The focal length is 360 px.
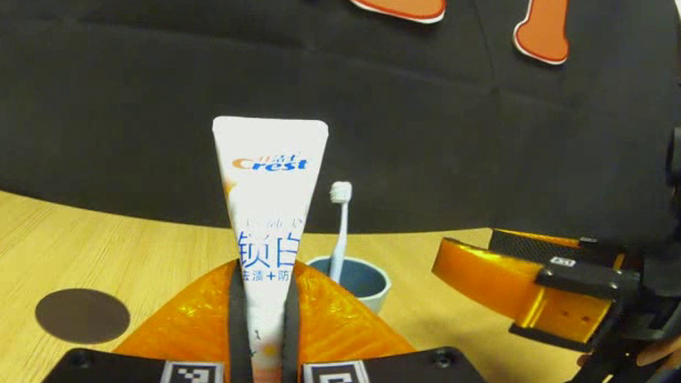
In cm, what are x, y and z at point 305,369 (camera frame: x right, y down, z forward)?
(-0.5, 4.9, 7.5)

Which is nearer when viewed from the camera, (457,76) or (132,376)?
(132,376)

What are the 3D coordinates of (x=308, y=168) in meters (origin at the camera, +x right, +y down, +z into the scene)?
(-0.010, -0.009, 0.115)

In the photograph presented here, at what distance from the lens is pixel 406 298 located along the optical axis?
1.596ft

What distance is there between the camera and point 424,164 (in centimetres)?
63.8

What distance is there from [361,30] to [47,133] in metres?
0.524

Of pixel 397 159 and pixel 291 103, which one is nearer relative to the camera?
pixel 291 103

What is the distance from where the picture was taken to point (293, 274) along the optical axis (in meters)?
0.124

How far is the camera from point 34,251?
0.335m

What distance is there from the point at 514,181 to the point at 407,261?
1.159 feet

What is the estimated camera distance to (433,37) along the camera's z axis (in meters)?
0.522

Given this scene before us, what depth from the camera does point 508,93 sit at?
627mm

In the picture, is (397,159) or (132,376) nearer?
(132,376)

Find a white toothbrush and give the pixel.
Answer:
(339, 229)

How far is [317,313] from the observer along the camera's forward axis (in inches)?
4.24

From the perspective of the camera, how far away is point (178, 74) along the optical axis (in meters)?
0.429

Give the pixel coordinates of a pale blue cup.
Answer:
[363, 281]

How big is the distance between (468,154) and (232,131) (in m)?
0.629

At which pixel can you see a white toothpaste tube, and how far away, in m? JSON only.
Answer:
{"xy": [268, 200], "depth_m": 0.113}

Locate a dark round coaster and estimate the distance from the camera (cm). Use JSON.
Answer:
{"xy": [82, 315], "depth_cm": 28.2}

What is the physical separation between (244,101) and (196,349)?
45.5 cm
